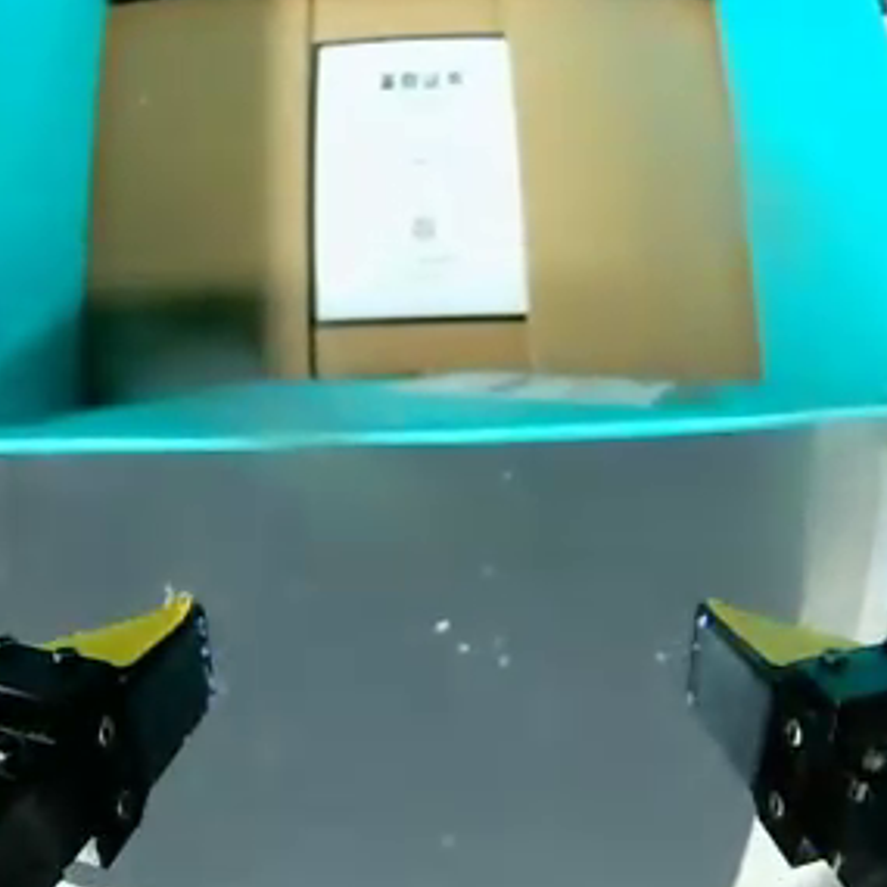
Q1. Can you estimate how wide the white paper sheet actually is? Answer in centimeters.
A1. 11.4cm

